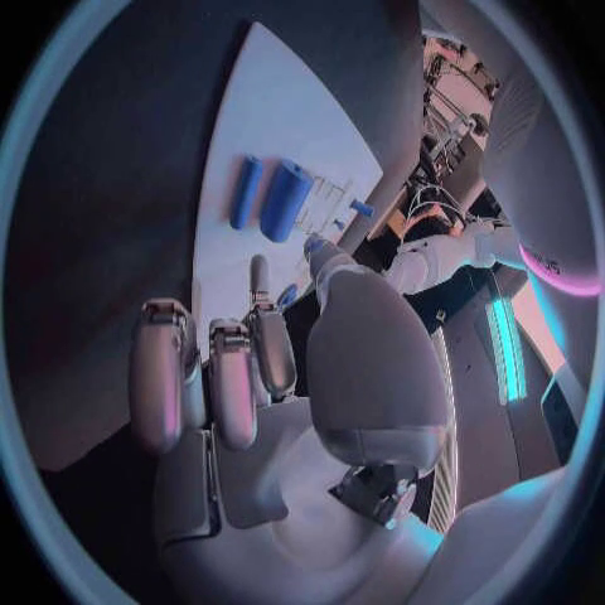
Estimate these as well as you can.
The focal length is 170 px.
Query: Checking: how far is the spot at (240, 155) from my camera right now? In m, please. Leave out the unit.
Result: 0.102
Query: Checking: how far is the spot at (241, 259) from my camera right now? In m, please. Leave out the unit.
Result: 0.190
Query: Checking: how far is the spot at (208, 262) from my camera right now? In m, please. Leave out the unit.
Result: 0.152
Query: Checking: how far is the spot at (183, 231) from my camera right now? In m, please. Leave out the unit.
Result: 0.111
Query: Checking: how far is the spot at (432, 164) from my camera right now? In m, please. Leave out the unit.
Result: 0.520
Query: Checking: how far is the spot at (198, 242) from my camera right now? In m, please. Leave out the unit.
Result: 0.127
